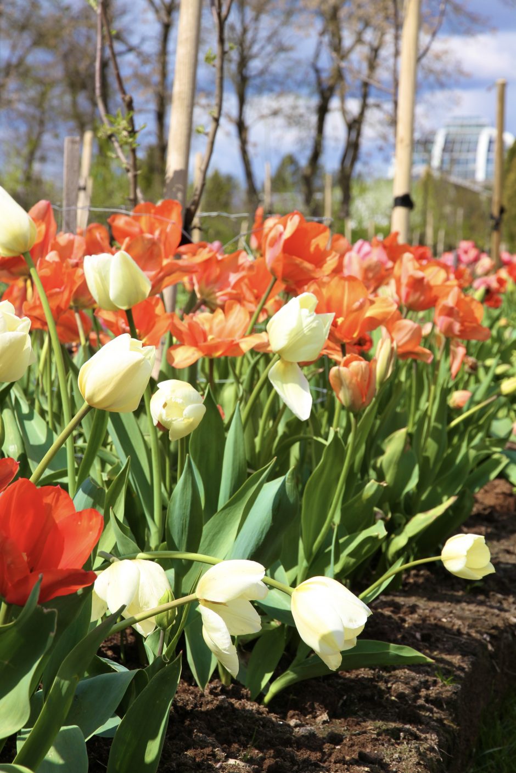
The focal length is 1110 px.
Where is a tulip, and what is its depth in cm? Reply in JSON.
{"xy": [296, 348], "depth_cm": 99.9}
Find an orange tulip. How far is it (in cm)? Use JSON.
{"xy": [212, 335], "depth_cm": 122.5}
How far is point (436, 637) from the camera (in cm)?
137.4
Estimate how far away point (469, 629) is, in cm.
141.8
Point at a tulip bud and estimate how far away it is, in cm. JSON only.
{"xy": [328, 618], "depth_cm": 82.4}
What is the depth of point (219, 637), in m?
0.836
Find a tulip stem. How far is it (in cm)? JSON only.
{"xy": [58, 368], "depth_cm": 104.1}
